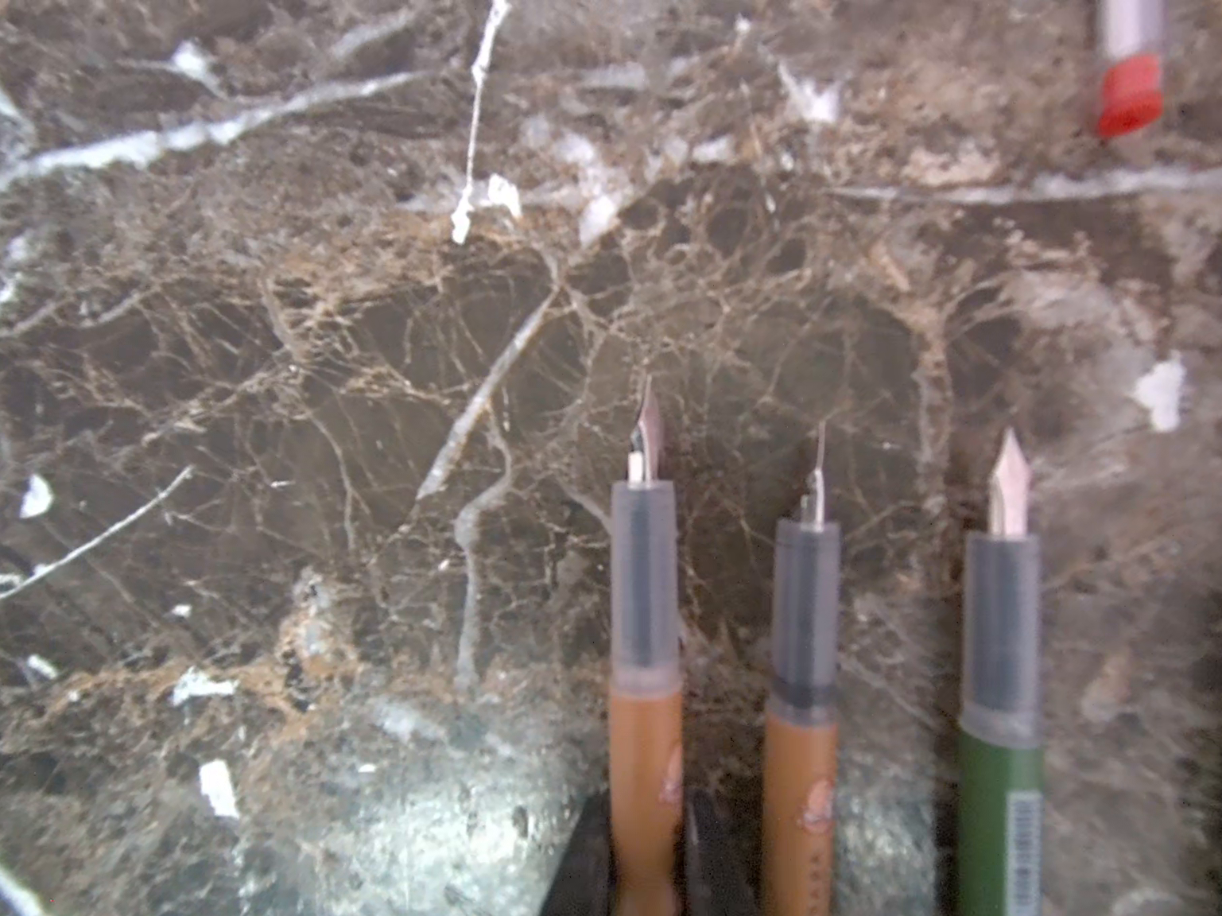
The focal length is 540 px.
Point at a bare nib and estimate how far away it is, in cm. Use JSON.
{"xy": [1010, 475], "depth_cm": 8.5}
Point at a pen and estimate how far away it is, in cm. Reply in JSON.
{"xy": [999, 687], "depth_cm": 8.6}
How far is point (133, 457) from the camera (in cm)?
10.9
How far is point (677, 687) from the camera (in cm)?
8.4
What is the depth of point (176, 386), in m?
0.11
